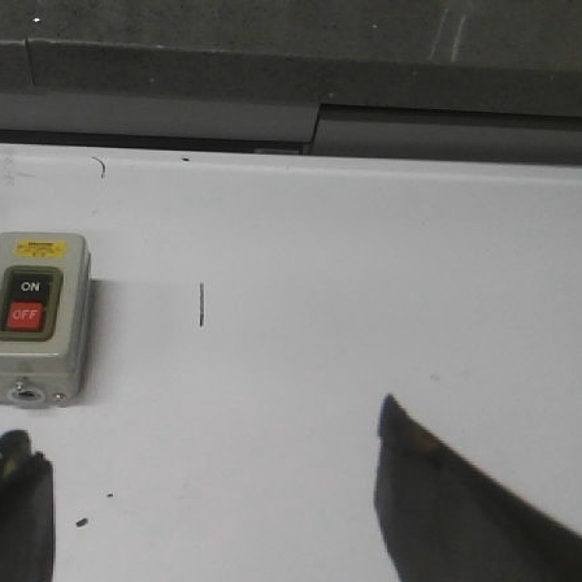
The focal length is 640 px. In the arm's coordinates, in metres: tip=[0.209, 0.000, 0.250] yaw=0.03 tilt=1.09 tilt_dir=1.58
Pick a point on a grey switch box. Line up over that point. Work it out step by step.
Grey switch box: pixel (33, 333)
Going straight down, the gripper lands: below the picture
Error right in the picture ≈ -0.090 m
Error up in the picture ≈ 0.163 m
Picture right, in the arm's axes = (cos(yaw), sin(yaw)) = (cos(0.03), sin(0.03)) = (1.000, 0.030)
Picture up, in the arm's axes = (-sin(yaw), cos(yaw)) = (-0.030, 1.000)
Move = error right * picture right + error up * picture up = -0.090 * (1.000, 0.030) + 0.163 * (-0.030, 1.000) = (-0.095, 0.160) m
Goal = tip + move = (0.209, 0.000) + (-0.095, 0.160) = (0.114, 0.160) m
Length of the move = sqrt((-0.095)^2 + 0.160^2) = 0.186 m
Lined up already (within 0.02 m)? 0.186 >= 0.02, so no
